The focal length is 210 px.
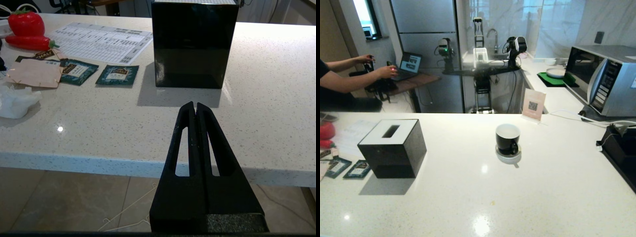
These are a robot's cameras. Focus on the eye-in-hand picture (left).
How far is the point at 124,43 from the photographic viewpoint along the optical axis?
1.991 feet

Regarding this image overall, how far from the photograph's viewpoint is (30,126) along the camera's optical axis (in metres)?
0.363

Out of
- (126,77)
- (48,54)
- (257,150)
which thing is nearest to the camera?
(257,150)

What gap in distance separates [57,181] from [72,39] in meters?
0.984

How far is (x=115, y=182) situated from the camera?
4.232 ft

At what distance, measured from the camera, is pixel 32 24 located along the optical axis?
0.588 metres

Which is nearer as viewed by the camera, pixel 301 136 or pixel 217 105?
pixel 301 136

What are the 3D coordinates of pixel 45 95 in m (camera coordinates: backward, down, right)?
(-0.424, -0.044, -0.211)

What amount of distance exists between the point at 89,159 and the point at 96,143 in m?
0.028

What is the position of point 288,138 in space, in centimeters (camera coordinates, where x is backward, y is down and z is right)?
(-32.1, 3.2, 20.8)

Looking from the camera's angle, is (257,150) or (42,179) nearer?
(257,150)

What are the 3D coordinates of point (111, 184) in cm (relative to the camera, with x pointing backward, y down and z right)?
(-128.3, 39.3, -27.0)

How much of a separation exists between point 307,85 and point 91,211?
1.161m

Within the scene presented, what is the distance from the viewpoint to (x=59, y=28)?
27.54 inches

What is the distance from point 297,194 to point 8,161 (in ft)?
4.443

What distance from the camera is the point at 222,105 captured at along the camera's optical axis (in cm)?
39.0

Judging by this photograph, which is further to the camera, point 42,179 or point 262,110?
point 42,179

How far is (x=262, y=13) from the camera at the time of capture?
1.711 meters

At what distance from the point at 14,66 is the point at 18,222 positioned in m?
1.062

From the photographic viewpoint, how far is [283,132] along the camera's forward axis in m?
0.331

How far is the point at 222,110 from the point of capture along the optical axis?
14.89 inches

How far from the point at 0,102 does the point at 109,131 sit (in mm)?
186

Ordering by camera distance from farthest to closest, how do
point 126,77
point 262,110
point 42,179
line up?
point 42,179, point 126,77, point 262,110
